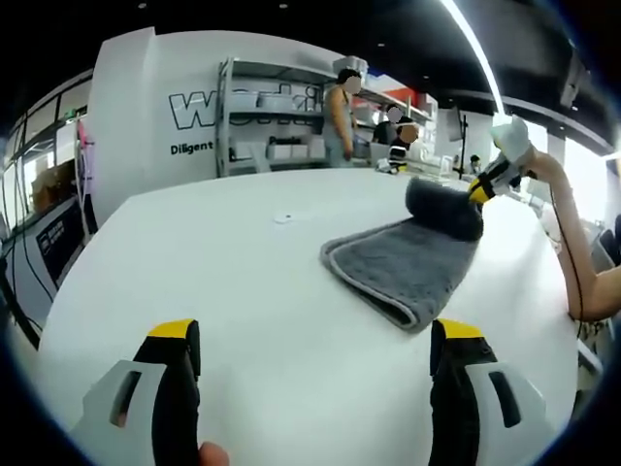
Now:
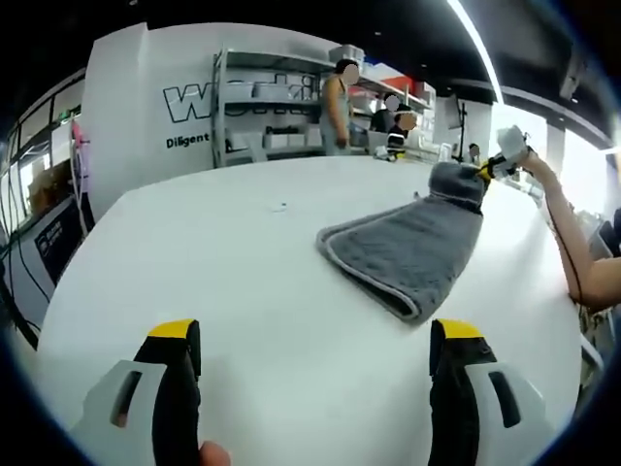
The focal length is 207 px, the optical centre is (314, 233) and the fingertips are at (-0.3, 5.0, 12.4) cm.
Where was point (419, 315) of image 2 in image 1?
[417, 324]
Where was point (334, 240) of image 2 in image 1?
[337, 252]
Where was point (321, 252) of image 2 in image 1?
[325, 265]
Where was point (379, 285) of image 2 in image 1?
[380, 296]
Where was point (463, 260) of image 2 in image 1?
[461, 273]
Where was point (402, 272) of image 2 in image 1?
[401, 283]
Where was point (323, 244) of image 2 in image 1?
[327, 256]
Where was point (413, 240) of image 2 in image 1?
[413, 253]
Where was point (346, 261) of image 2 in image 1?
[349, 273]
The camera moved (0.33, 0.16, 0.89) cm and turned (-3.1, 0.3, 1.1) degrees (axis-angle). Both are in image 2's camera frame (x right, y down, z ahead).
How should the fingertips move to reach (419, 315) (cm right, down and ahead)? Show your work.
Match in image 1: (417, 324)
Lens distortion: too large to triangulate
Depth ≈ 15.2 cm
Right of the camera ≈ 9.1 cm
Down from the camera ≈ 7.0 cm
Offset = (right, down, depth) − fingertips = (9.1, 7.0, 15.2) − (-0.3, 5.0, 12.4) = (9.4, 2.0, 2.8) cm
Is that point where the fingertips would close? no
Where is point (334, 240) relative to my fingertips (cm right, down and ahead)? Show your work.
Match in image 1: (337, 252)
Lens distortion: small
With the camera's turn undone = (337, 252) rotated by (3.1, -0.3, -1.1) degrees = (336, 240)
Shift in x = 336 − 334 = 2 px, too small to triangulate
Depth ≈ 26.0 cm
Right of the camera = (x − centre x) × depth / focal length = (334 − 314) × 26.0 / 207 = 2.5 cm
Down from the camera = (y − centre y) × depth / focal length = (240 − 233) × 26.0 / 207 = 0.9 cm
Offset = (right, down, depth) − fingertips = (2.5, 0.9, 26.0) − (-0.3, 5.0, 12.4) = (2.8, -4.1, 13.6) cm
Is that point where the fingertips would close? no
